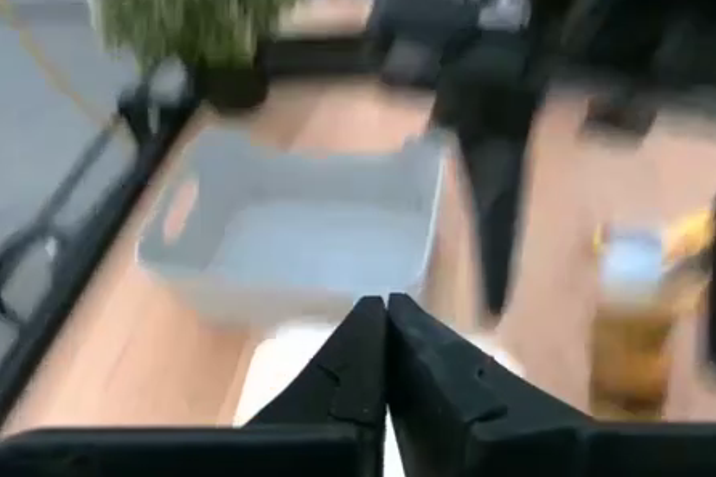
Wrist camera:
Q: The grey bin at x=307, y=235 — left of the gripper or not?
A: Yes.
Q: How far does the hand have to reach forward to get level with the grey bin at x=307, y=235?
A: 29.7 cm.
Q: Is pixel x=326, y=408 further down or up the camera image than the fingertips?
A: Down.
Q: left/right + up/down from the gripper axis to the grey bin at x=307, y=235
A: Left 3.1 cm; down 9.9 cm.
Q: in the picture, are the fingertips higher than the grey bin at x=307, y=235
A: No.
